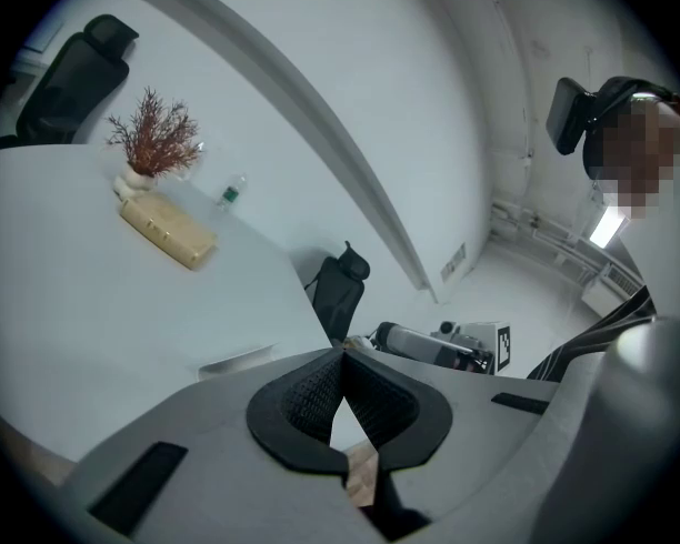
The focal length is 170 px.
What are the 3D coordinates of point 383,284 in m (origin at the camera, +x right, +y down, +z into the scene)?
(0.453, 0.133, 1.699)

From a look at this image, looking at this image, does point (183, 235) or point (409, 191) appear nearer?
point (183, 235)

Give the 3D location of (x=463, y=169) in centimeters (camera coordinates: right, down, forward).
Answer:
(117.4, -96.4, 121.7)

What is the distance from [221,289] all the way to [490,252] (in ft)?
11.50

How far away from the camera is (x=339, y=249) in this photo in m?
1.22

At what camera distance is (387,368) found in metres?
0.08

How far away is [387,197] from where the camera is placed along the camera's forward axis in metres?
1.01

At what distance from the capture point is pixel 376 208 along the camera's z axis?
3.879ft

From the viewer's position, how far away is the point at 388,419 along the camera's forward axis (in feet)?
0.21

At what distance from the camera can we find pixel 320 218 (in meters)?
1.03

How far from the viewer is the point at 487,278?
2.19m

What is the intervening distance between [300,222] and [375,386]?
101.0cm

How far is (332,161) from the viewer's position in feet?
2.87

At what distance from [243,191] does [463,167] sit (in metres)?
1.82

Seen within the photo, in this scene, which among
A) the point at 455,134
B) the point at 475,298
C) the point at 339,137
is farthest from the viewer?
the point at 475,298

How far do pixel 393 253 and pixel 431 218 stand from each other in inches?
18.42

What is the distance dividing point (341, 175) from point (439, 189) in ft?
2.84

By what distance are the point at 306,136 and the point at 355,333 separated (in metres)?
1.94

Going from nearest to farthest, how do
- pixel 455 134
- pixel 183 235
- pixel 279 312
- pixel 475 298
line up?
pixel 183 235, pixel 279 312, pixel 455 134, pixel 475 298

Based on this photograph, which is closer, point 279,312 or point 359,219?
point 279,312

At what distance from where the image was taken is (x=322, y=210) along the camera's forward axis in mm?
1009

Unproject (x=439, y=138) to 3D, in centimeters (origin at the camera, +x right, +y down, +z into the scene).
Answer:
(74.8, -99.9, 93.9)

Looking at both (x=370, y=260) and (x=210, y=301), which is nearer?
(x=210, y=301)
